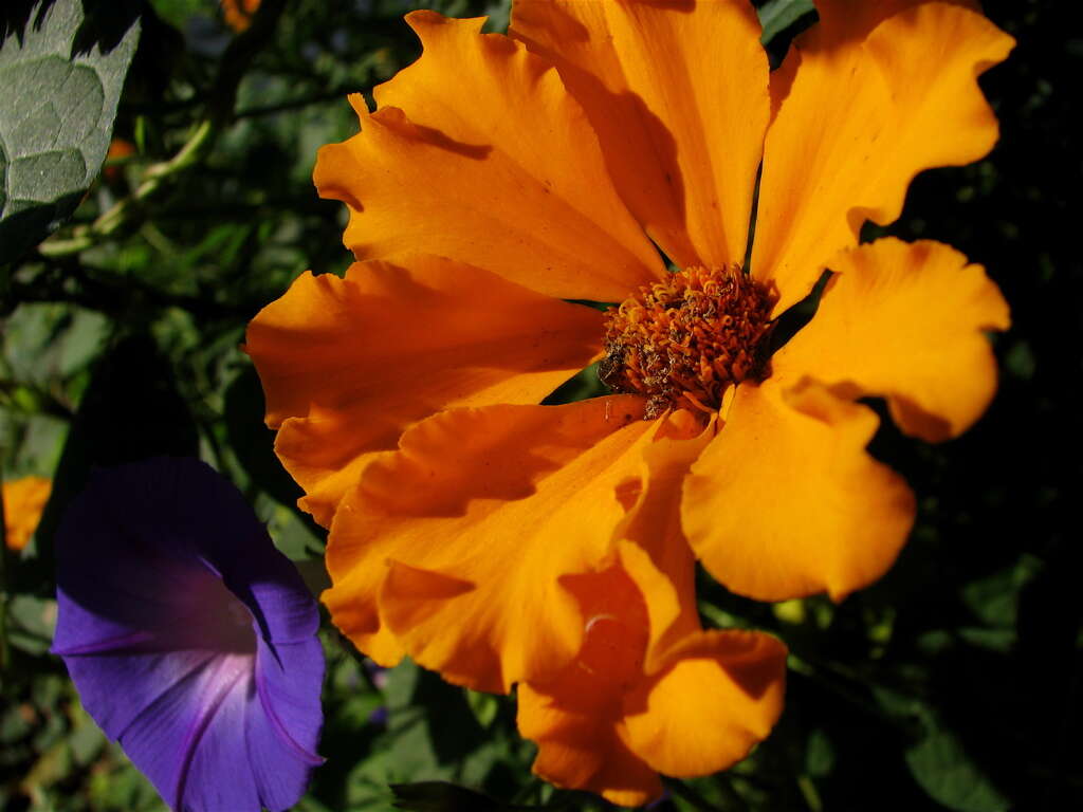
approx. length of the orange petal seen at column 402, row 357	2.7 centimetres
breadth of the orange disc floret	1.6 centimetres
